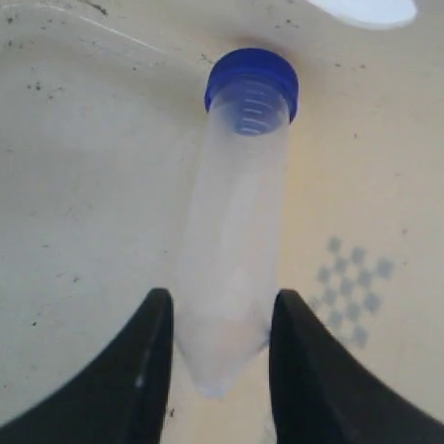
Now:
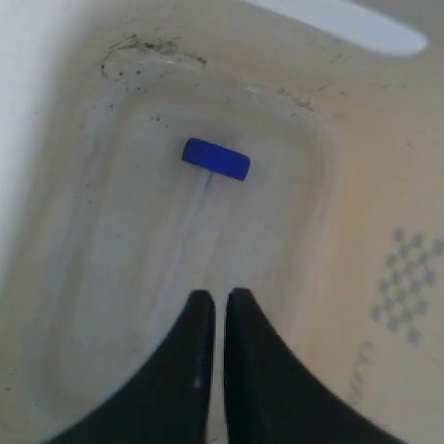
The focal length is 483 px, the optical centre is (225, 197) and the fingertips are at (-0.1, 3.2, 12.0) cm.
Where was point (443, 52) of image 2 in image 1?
[436, 27]
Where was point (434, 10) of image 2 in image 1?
out of view
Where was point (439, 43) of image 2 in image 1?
[433, 15]
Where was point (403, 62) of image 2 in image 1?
[377, 35]
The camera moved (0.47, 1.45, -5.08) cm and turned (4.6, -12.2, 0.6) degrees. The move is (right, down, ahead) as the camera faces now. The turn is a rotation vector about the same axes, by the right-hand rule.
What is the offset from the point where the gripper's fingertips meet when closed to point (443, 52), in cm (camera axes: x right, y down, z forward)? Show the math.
Same point in image 1: (436, 27)
Lens distortion: small
Without the rotation = (436, 27) rotated by (-4.6, 12.2, -0.6) degrees = (563, 48)
Parallax in x = 563 - 443 = 120 px
Pixels from centre = 563 - 225 = 338 px
Depth = (focal length * move right - pixels from centre * move ahead) / parallax = (483 * 0.47 - 338 * (-5.08)) / 120 = (227.01 - (-1717.04)) / 120 = 1944.05 / 120 = 16.2 cm
Right of the camera = (x - centre x) * depth / focal length = (443 - 225) * 16.2 / 483 = 7.3 cm
Down from the camera = (y - centre y) * depth / focal length = (52 - 197) * 16.2 / 483 = -4.9 cm
Offset = (right, down, depth) - fingertips = (7.3, -4.9, 16.2) - (-0.1, 3.2, 12.0) = (7.4, -8.1, 4.2) cm
Would closing now pinch that exact spot? no
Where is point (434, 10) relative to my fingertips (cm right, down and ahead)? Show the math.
Same point in image 1: out of view, so can't triangulate
Depth by eye ~ 14.3 cm
Right of the camera = (x - centre x) * depth / focal length = (434 - 225) * 14.3 / 483 = 6.2 cm
Down from the camera = (y - centre y) * depth / focal length = (10 - 197) * 14.3 / 483 = -5.5 cm
Offset = (right, down, depth) - fingertips = (6.2, -5.5, 14.3) - (-0.1, 3.2, 12.0) = (6.3, -8.7, 2.3) cm
Would closing now pinch that exact spot? no
